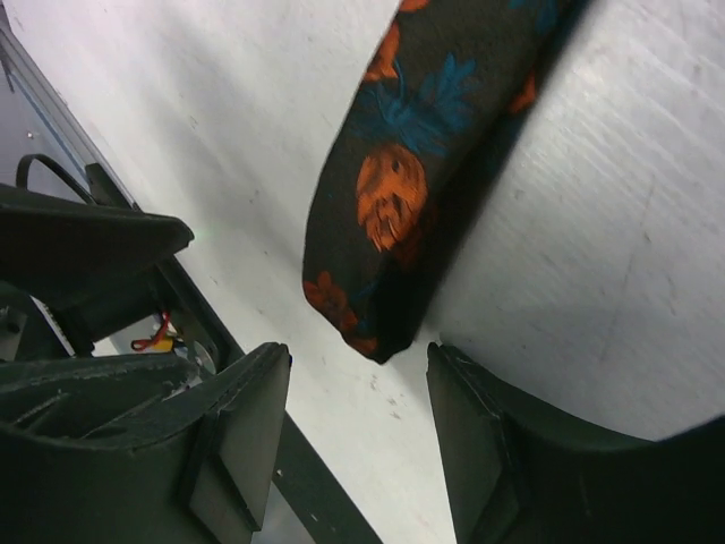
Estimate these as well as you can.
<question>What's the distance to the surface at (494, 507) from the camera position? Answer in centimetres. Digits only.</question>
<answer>8.2</answer>
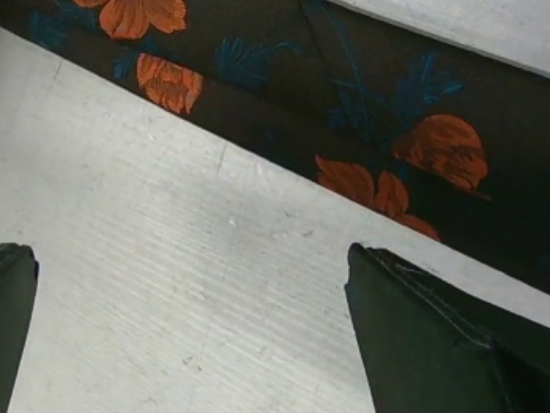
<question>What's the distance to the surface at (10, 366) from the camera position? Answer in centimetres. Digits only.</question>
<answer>12.9</answer>
